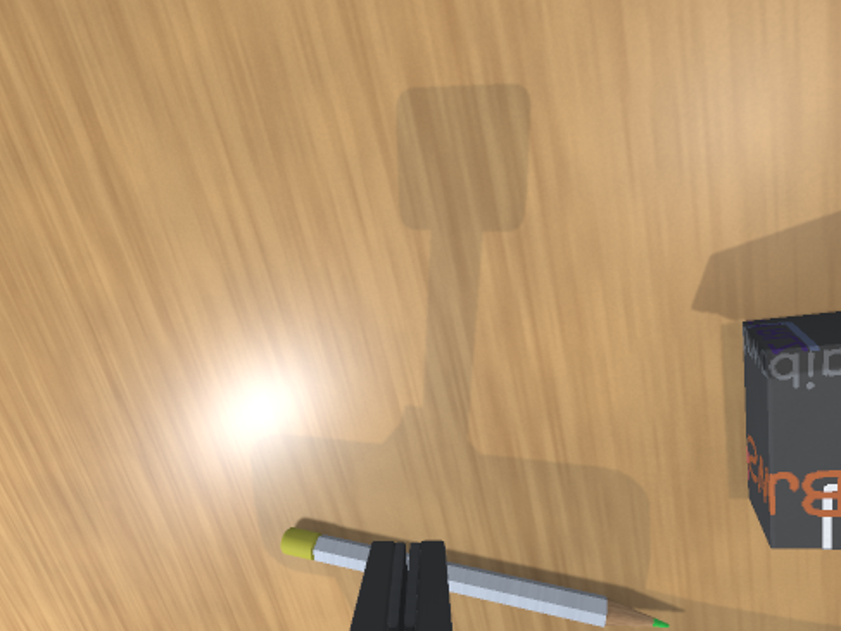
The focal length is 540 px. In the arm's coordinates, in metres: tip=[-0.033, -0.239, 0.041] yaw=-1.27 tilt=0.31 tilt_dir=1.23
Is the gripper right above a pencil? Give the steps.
Pencil: pixel (480, 583)
Going straight down, the gripper lands at: (476, 413)
Offset right in the image ~ 0.003 m
Offset up in the image ~ -0.062 m
Image right, in the arm's axes = (cos(yaw), sin(yaw)) = (cos(-1.27), sin(-1.27)) = (0.296, -0.955)
Image up, in the arm's axes = (-sin(yaw), cos(yaw)) = (0.955, 0.296)
Move = offset right * image right + offset up * image up = 0.003 * (0.296, -0.955) + (-0.062) * (0.955, 0.296) = (-0.058, -0.021) m
Target = tip + move = (-0.033, -0.239) + (-0.058, -0.021) = (-0.091, -0.260) m
Distance to move = sqrt((-0.058)**2 + (-0.021)**2) = 0.062 m
Lined up (within 0.02 m)? 0.062 >= 0.02, so no
